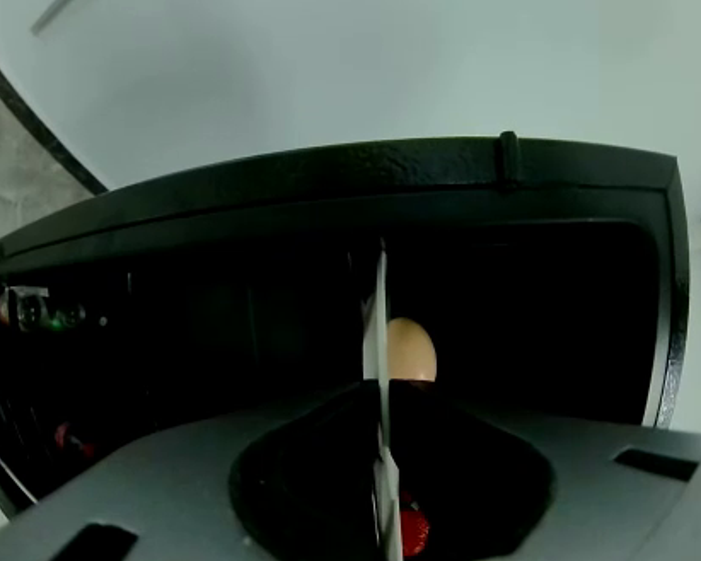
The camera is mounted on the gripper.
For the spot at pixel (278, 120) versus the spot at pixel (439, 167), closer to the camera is the spot at pixel (439, 167).
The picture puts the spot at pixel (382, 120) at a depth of 41.3 cm.
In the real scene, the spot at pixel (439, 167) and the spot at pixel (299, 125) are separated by 41.1 cm, point to point.
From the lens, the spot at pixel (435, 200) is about 9.8 cm away.
